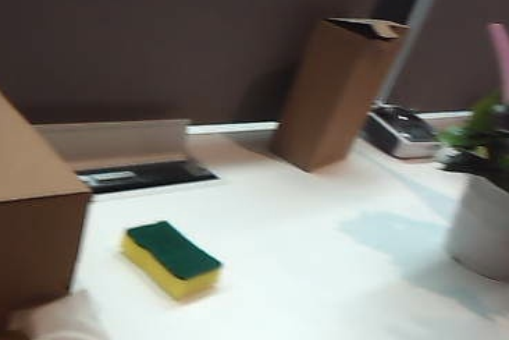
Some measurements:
the sponge actual length: 11.2 centimetres
the cardboard box at (349, 53) distance to camera: 100.4 centimetres
est. distance the sponge at (180, 266) to the white pot at (494, 238): 50.8 centimetres
the sponge z-depth: 69.2 centimetres
